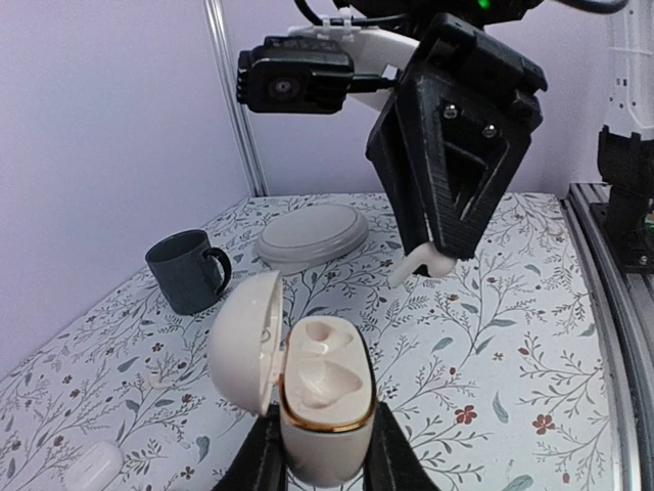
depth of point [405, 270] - 14.1 cm.
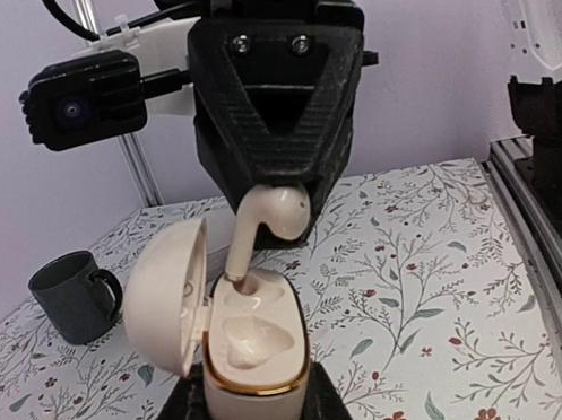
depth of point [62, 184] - 65.5 cm.
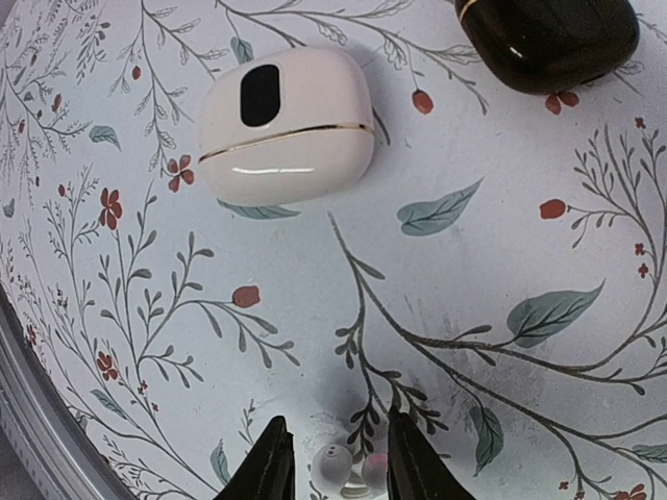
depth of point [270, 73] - 8.7 cm.
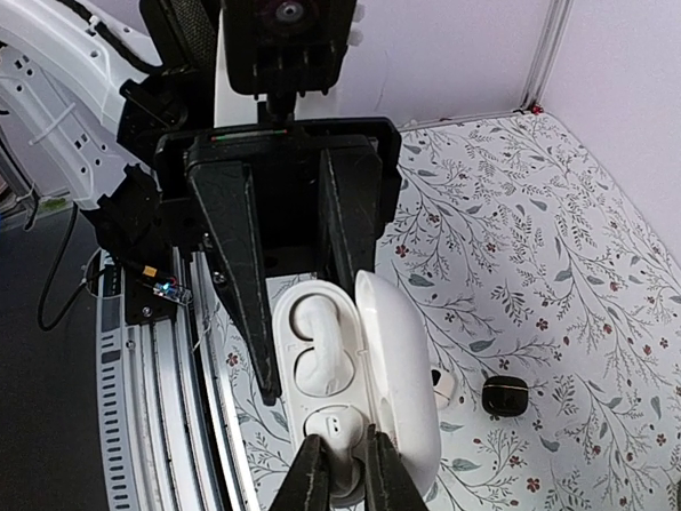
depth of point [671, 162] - 46.2 cm.
